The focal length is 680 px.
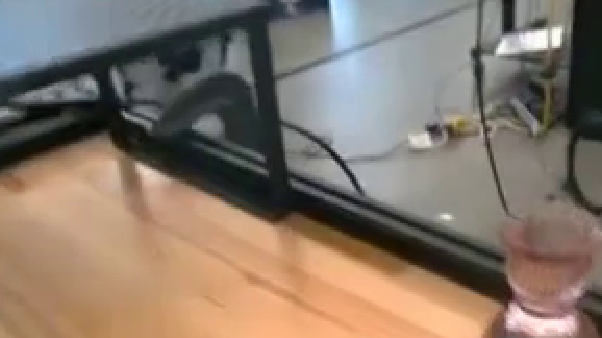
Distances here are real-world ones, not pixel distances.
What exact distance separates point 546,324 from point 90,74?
0.23 m

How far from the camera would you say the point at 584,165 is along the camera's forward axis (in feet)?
7.04

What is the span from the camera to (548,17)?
3409 mm

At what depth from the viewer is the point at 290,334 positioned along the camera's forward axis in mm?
339

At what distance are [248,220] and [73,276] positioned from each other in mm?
111

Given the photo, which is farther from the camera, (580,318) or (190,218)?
(190,218)

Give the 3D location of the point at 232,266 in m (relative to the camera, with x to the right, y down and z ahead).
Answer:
(-0.040, 0.058, 0.405)

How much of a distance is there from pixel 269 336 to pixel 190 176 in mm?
193

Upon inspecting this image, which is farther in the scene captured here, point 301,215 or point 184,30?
point 301,215

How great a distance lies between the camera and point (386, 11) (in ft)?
14.01

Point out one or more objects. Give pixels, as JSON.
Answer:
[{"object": "pink glass goblet", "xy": [548, 299]}]

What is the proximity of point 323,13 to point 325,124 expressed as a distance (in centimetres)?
177.6

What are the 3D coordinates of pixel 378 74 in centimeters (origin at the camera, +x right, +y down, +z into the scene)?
(37.6, -44.5, 327.0)

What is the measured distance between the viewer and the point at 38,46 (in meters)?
0.35

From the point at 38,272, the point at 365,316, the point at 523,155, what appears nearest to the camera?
the point at 365,316

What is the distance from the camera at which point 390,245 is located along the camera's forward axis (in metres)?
0.39

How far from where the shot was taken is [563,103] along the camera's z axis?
2537 millimetres

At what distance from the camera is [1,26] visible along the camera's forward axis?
40.2 cm
